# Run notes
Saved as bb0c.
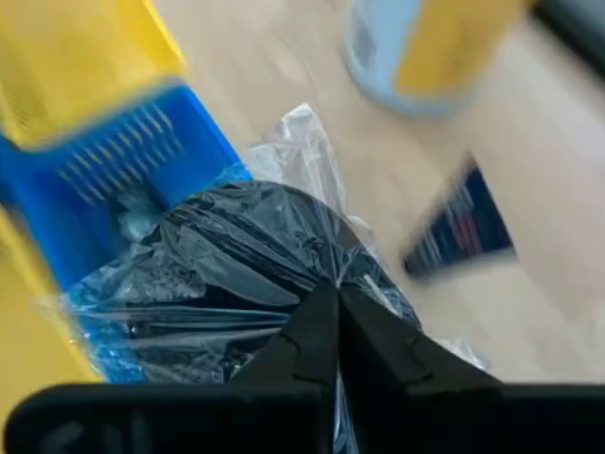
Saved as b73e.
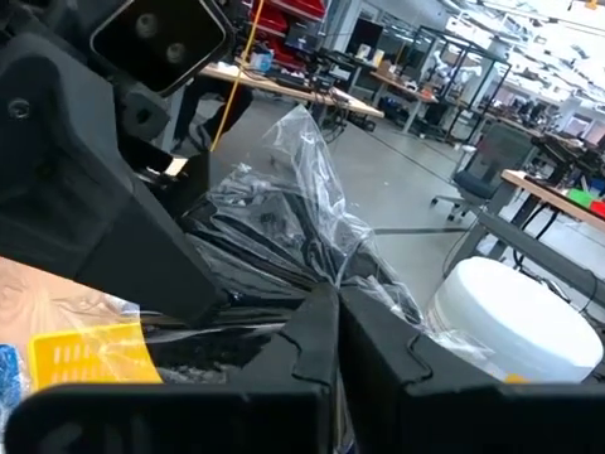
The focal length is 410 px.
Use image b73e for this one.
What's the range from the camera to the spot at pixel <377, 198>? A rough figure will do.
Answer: ~145 inches
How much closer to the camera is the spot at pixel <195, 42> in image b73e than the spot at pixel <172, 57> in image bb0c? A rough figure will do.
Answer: 4 inches
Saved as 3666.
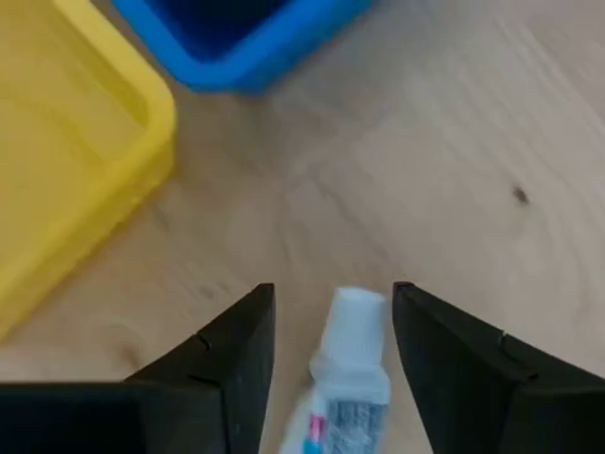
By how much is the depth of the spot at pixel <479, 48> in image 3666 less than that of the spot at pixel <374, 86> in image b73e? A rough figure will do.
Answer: 205 inches
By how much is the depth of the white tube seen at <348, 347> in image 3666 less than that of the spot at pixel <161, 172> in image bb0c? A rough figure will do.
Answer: 7 inches
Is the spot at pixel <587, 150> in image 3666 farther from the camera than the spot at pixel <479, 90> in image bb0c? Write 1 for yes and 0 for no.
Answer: 0
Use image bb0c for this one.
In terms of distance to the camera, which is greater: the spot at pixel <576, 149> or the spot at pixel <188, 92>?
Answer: The spot at pixel <576, 149>
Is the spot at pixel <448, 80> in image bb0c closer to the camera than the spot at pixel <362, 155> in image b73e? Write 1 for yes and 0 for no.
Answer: 1
